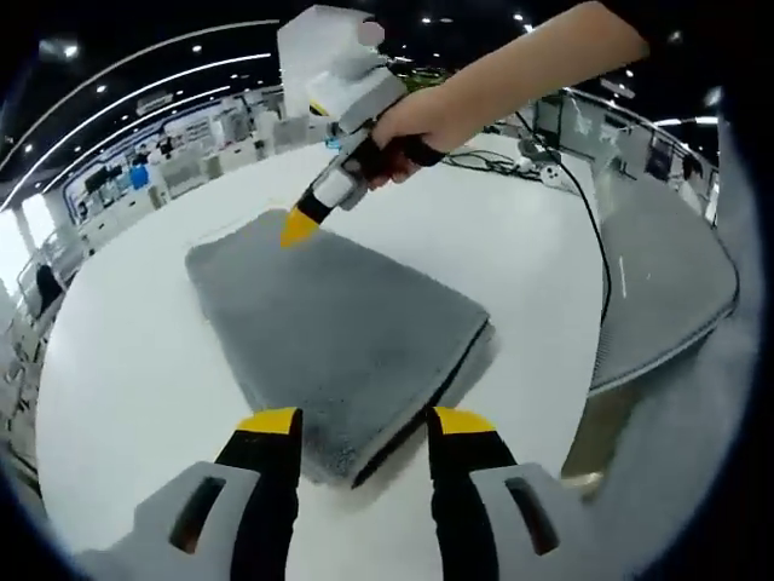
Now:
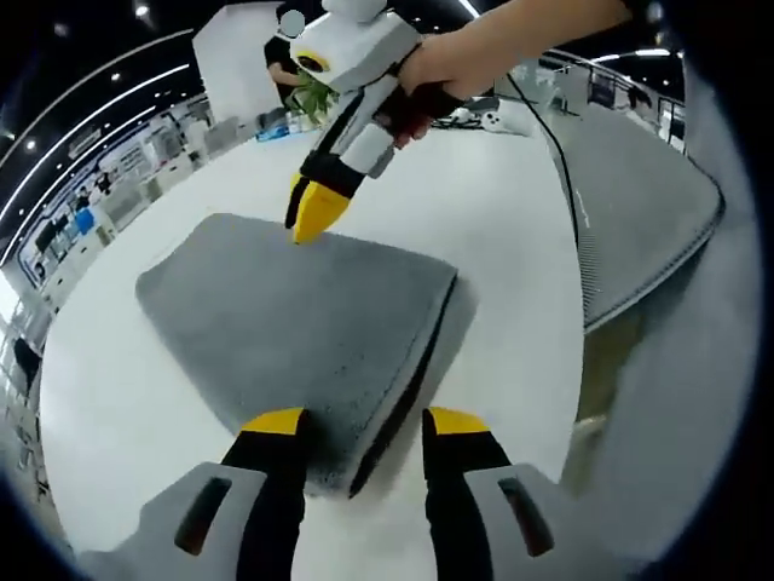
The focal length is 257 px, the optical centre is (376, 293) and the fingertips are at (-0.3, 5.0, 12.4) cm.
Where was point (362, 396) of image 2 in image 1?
[382, 407]
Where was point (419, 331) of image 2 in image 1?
[441, 362]
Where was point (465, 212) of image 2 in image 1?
[507, 262]
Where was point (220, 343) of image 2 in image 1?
[265, 330]
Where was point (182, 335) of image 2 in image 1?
[225, 313]
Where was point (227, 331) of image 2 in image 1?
[269, 319]
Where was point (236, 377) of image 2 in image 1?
[270, 361]
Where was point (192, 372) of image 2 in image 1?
[230, 348]
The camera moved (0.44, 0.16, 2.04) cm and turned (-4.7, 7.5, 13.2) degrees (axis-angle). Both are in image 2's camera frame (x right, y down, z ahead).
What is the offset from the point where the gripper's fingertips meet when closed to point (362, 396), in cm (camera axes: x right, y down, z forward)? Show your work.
In image 1: (382, 407)
Lens distortion: too large to triangulate
Estimated depth ~ 12.9 cm
Right of the camera ~ -0.7 cm
Down from the camera ~ 5.5 cm
Offset = (right, down, depth) - fingertips = (-0.7, 5.5, 12.9) - (-0.3, 5.0, 12.4) = (-0.4, 0.5, 0.5) cm
Is that point where the fingertips would close? yes
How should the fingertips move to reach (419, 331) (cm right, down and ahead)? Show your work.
In image 1: (441, 362)
Lens distortion: small
With the camera's turn undone = (441, 362) rotated by (4.7, -7.5, -13.2) degrees = (417, 326)
Parallax in y = 326 - 331 = -5 px, too small to triangulate
Estimated depth ~ 15.1 cm
Right of the camera = (x - centre x) * depth / focal length = (419 - 376) * 15.1 / 257 = 2.5 cm
Down from the camera = (y - centre y) * depth / focal length = (331 - 293) * 15.1 / 257 = 2.2 cm
Offset = (right, down, depth) - fingertips = (2.5, 2.2, 15.1) - (-0.3, 5.0, 12.4) = (2.8, -2.8, 2.7) cm
Is that point where the fingertips would close? no
